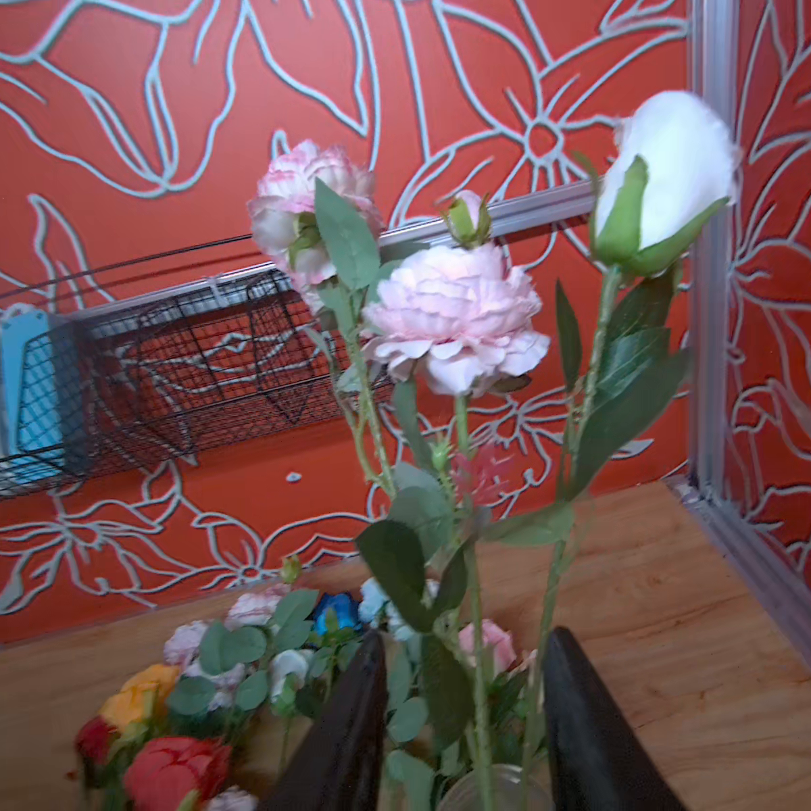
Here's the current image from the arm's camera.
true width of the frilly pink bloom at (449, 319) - 2.7 inches
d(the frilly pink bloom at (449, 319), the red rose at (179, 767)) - 17.0 inches
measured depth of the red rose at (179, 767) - 14.5 inches
